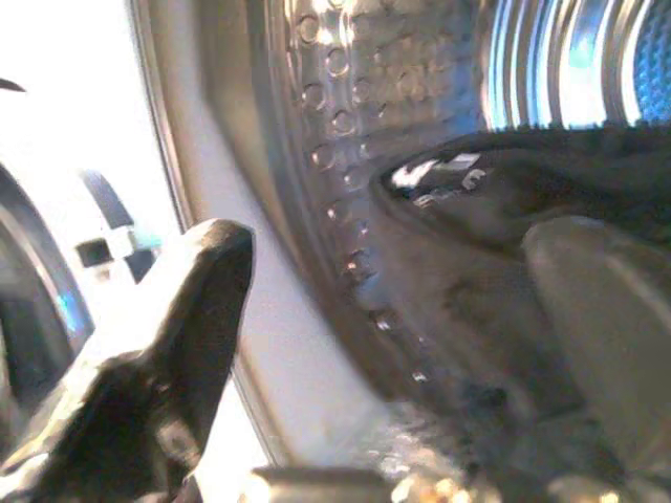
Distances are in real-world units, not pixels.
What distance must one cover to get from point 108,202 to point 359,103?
0.229 m

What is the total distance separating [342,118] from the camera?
1.211 ft

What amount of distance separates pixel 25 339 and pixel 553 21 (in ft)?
2.066

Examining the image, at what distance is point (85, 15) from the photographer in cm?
24.6

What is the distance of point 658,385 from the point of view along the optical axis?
67mm

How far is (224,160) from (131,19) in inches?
3.53

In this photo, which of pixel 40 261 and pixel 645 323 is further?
pixel 40 261

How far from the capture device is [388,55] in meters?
0.416

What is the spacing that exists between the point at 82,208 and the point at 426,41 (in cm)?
37.5

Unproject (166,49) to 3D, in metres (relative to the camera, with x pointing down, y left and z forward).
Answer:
(-0.112, 0.096, 0.238)

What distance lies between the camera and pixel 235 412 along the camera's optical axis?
250mm

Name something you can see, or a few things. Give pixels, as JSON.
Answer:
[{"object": "dark garment", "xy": [524, 178]}]

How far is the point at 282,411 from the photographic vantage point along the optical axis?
10.22 inches

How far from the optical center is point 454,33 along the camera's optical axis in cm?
48.0

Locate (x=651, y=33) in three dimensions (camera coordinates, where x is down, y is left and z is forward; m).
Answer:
(-0.256, -0.378, 0.505)

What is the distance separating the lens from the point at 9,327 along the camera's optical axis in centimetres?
27.9

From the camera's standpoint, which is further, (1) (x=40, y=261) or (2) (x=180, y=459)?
(1) (x=40, y=261)

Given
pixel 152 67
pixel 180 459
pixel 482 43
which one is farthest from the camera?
pixel 482 43
